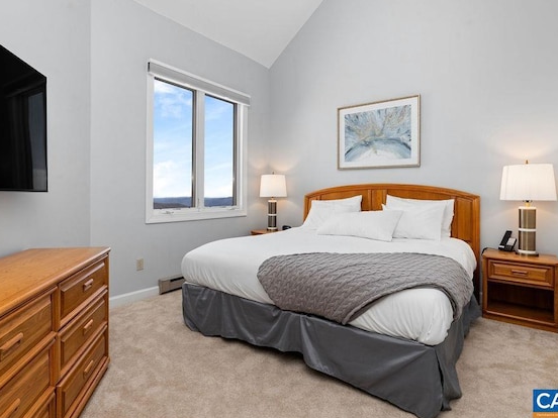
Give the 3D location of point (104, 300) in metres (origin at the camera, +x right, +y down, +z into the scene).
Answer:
(-1.04, 0.54, 2.05)

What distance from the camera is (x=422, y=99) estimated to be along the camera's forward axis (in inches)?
141

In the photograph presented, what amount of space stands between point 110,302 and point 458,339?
279 cm

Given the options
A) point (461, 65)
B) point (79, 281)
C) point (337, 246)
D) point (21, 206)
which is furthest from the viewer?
point (461, 65)

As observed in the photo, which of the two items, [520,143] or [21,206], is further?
[520,143]

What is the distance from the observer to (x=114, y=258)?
313 cm

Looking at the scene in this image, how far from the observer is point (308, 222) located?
3.89 m

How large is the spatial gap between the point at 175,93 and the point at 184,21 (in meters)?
0.75

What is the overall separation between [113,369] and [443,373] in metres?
1.81

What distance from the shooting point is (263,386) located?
188 centimetres

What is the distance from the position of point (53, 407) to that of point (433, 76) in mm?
3928

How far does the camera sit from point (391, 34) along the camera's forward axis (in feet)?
12.4

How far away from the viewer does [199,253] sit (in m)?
2.59

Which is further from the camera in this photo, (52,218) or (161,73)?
(161,73)

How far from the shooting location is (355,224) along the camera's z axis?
3.22 metres

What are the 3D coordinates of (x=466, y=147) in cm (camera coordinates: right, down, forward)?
(183, -60, 336)

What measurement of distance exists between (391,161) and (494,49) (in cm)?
136

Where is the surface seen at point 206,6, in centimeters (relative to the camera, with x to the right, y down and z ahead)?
(-77, -215, 365)

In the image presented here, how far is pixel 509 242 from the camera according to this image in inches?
118

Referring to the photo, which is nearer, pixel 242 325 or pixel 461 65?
pixel 242 325

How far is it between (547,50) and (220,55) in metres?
3.28

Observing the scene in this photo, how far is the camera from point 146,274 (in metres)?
3.42

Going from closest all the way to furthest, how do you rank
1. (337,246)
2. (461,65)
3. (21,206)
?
(21,206), (337,246), (461,65)
